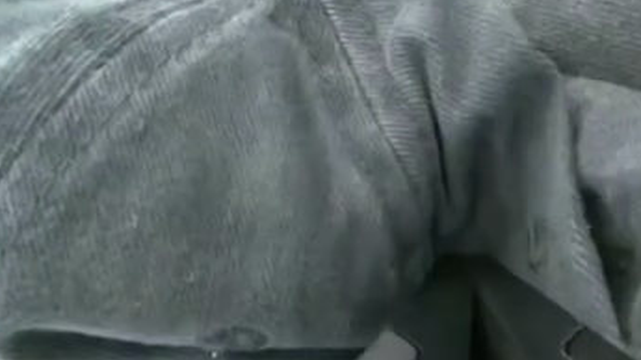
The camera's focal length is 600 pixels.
Can you see whether the spot at [524, 357] or the spot at [283, 346] is farther from the camera?
A) the spot at [283, 346]
B) the spot at [524, 357]
A
How long would a straight line from the spot at [17, 273] to the spot at [601, 30] be?
A) 17.2 cm
B) 8.6 cm
B
distance from camera to the spot at [497, 82]?
A) 8.5 cm
B) 32.7 cm
C) 16.7 cm
D) 4.3 cm
A
